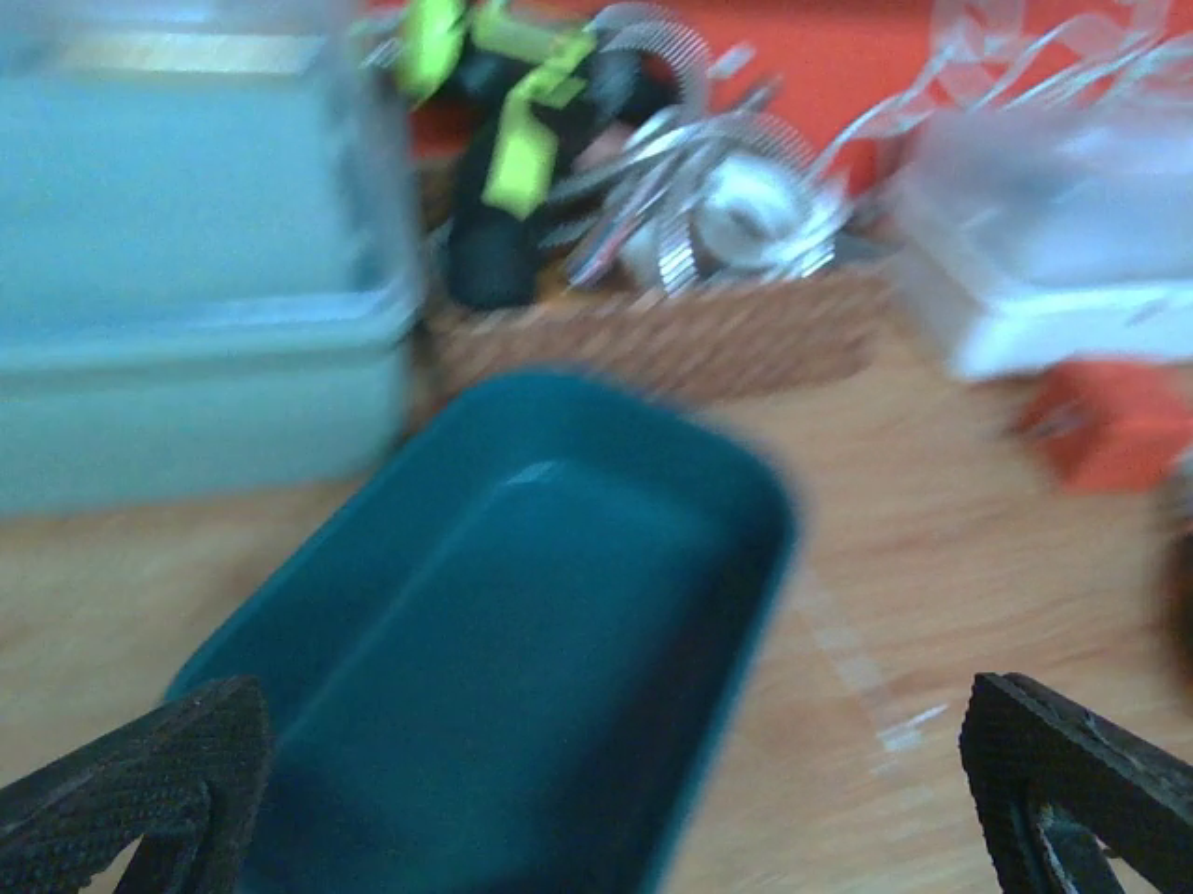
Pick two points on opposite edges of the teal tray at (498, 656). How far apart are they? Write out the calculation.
Actual span: about 16.0 cm
Opposite edges: (274, 575), (709, 753)
Span in pixels = sqrt((709 - 274)^2 + (753 - 575)^2) = 470 px
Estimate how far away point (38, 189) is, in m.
0.233
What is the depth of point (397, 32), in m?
0.382
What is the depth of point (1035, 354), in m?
0.477
